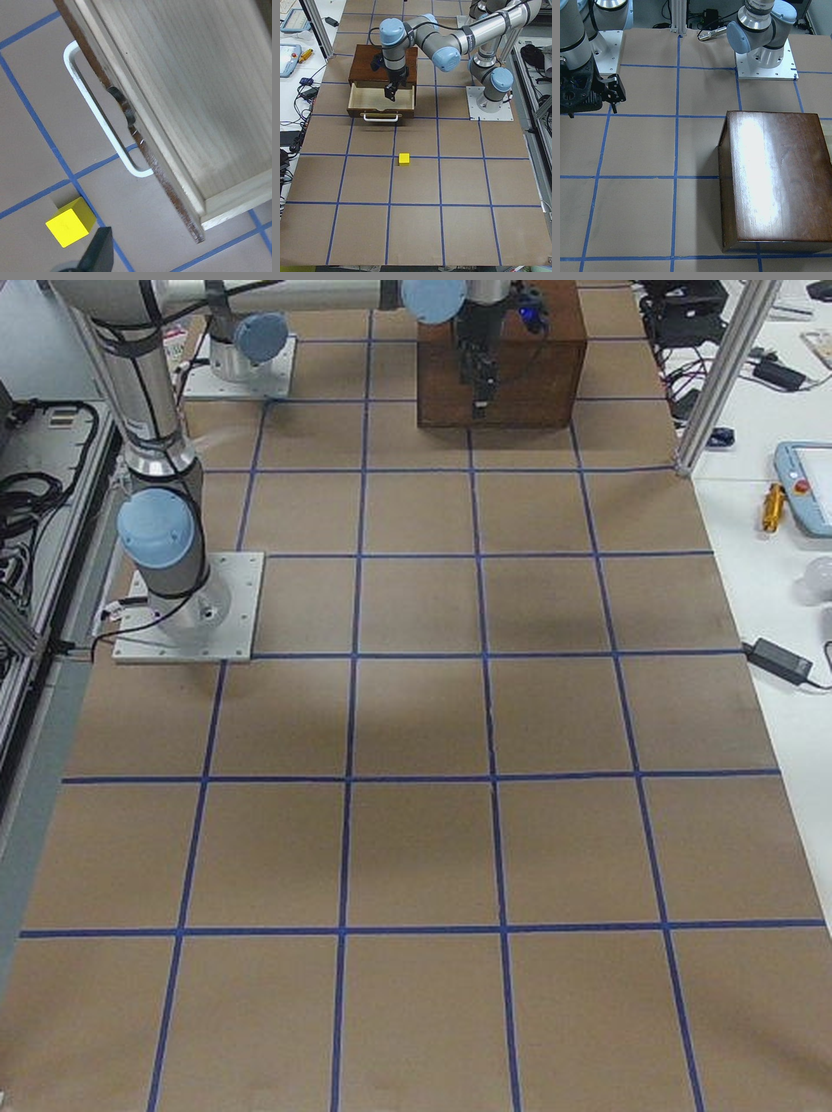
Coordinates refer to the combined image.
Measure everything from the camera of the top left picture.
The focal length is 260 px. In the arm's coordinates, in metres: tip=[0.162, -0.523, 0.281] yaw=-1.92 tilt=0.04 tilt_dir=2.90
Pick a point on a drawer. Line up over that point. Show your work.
Drawer: at (215, 114)
Going straight down, the gripper lands at: (180, 170)
Error right in the image ≈ 0.041 m
Error up in the image ≈ 0.062 m
Image right, in the arm's axes = (cos(yaw), sin(yaw)) = (cos(-1.92), sin(-1.92)) = (-0.342, -0.940)
Image up, in the arm's axes = (-sin(yaw), cos(yaw)) = (0.940, -0.342)
Move = error right × image right + error up × image up = 0.041 × (-0.342, -0.940) + 0.062 × (0.940, -0.342) = (0.044, -0.060) m
Target = tip + move = (0.162, -0.523) + (0.044, -0.060) = (0.206, -0.583) m
Distance to move = √(0.044² + (-0.060)²) = 0.074 m
Lined up before moving (within 0.02 m)? 0.074 ≥ 0.02, so no
